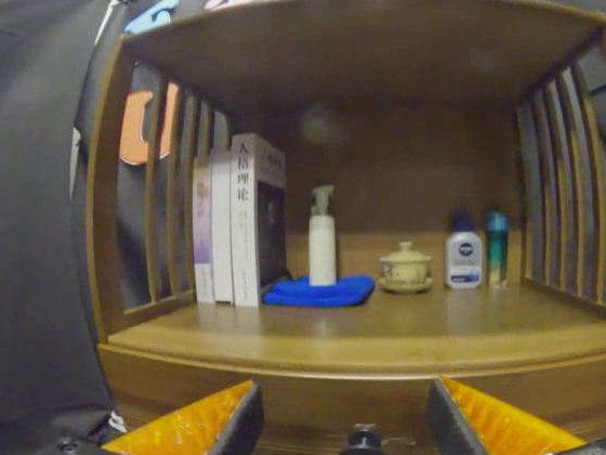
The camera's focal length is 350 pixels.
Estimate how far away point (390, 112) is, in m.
0.603
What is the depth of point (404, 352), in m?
0.271
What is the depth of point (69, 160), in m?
0.842
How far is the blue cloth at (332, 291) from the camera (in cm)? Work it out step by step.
True size ≈ 15.1 cm
Edges: (264, 294), (371, 290)
Apparent size = √((371 − 264)² + (294 − 290)²) = 107 px
Distance from the camera = focal length × true size / apparent size = 350 × 15.1 / 107 = 49.4 cm
